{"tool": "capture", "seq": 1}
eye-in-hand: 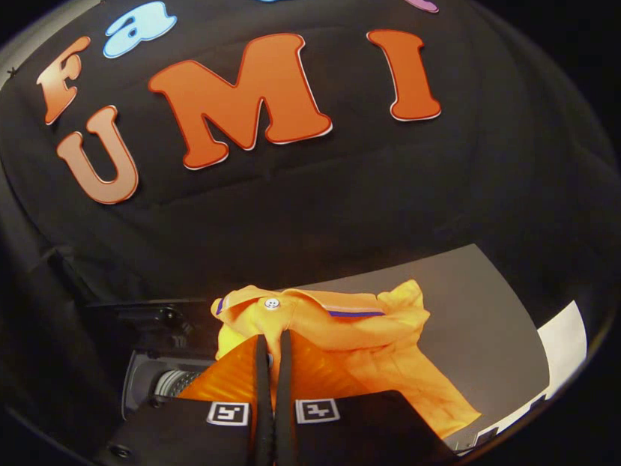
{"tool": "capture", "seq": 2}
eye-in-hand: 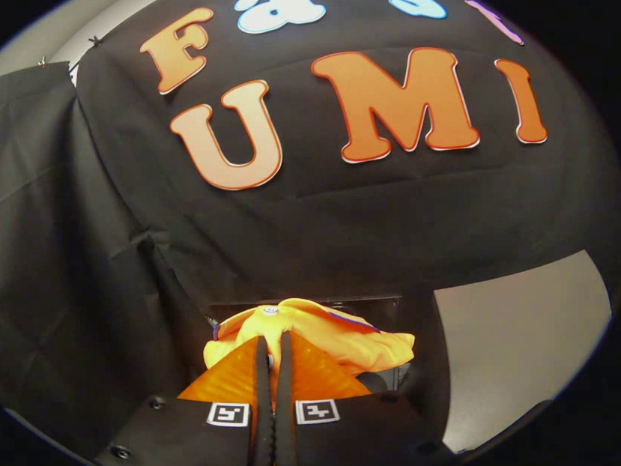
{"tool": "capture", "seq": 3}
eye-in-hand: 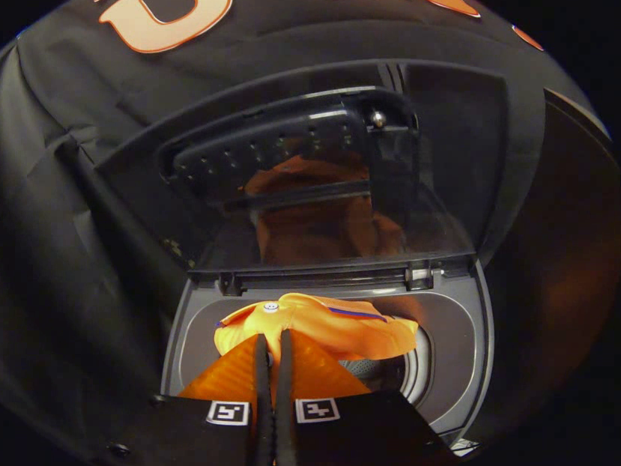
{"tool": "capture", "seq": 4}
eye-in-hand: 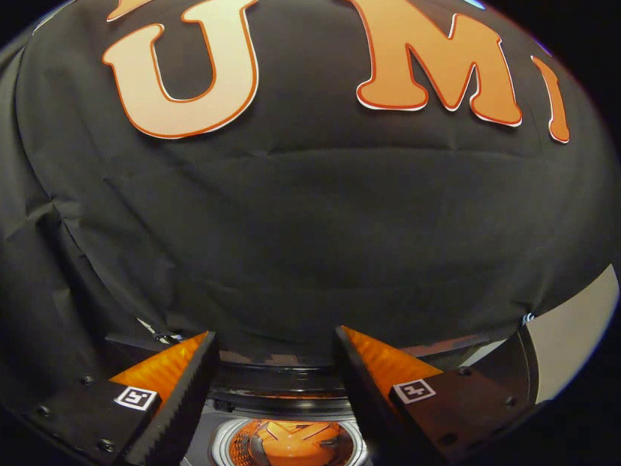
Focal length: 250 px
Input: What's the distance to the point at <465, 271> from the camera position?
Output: The point at <465, 271> sits about 53.0 cm away.
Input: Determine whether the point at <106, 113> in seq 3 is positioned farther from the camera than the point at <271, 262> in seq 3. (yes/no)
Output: yes
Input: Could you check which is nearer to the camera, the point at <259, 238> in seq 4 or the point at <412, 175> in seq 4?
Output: The point at <412, 175> in seq 4, by the look of it.
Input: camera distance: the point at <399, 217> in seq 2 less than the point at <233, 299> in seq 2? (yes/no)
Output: yes
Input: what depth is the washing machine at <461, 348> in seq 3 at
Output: The camera is 18.8 cm from the washing machine at <461, 348> in seq 3.
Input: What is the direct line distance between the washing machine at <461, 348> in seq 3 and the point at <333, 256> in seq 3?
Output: I'd say 18.2 cm.
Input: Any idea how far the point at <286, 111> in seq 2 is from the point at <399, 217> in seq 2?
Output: approx 41.7 cm
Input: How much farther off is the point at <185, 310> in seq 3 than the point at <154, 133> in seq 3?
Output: 13.9 cm behind.
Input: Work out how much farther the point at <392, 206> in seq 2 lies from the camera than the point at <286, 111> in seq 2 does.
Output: Estimated 9.5 cm.
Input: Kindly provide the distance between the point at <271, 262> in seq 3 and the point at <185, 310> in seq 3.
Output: Roughly 15.3 cm.
